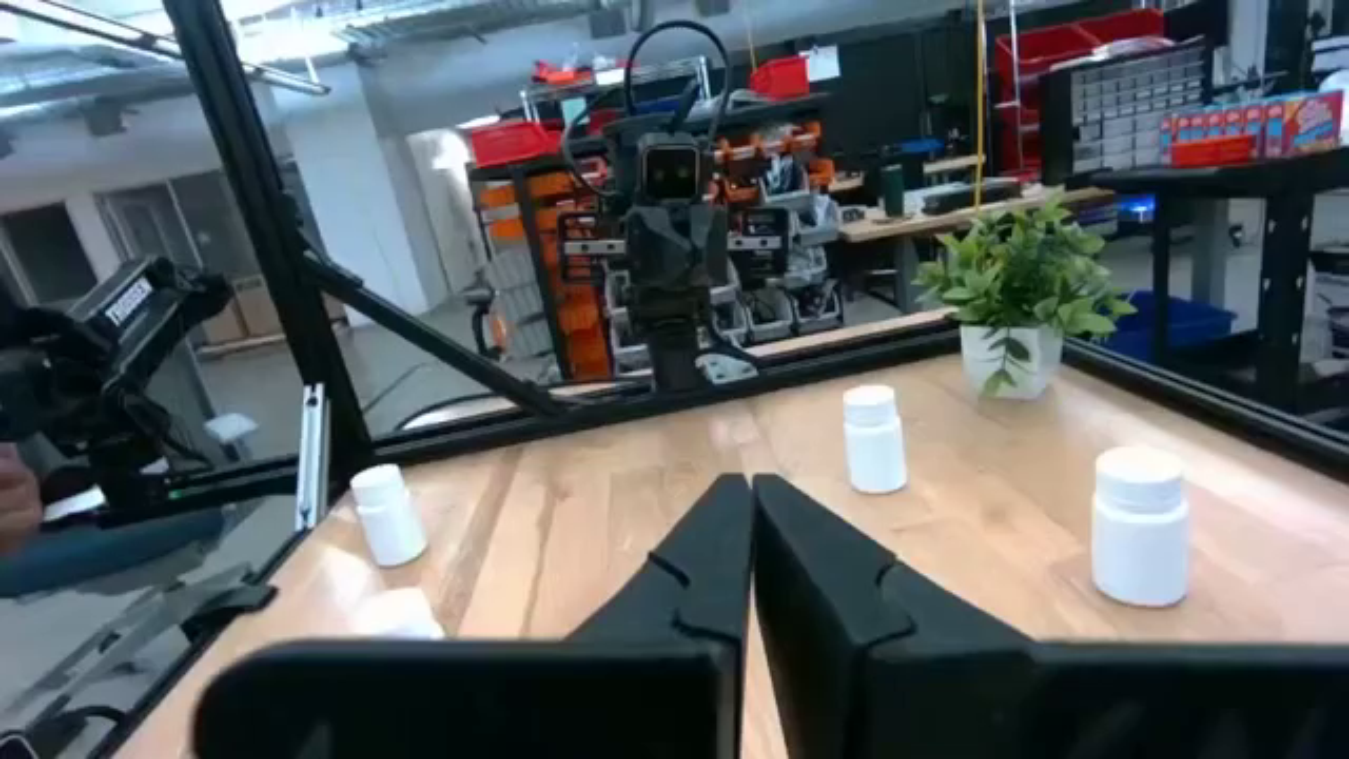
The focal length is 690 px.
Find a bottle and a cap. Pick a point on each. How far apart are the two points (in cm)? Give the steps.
Bottle: pixel (873, 433), depth ≈ 47.1 cm
Cap: pixel (1141, 473), depth ≈ 31.5 cm
Gap in the image plane ≈ 8.1 cm
Depth gap = 47.1 − 31.5 = 15.6 cm
Straight-line distance = √(gap in the image plane² + depth gap²) = √(8.1² + 15.6²) = 17.6 cm
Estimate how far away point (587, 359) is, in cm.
264.6
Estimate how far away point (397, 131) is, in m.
4.806
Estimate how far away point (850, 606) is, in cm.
6.3
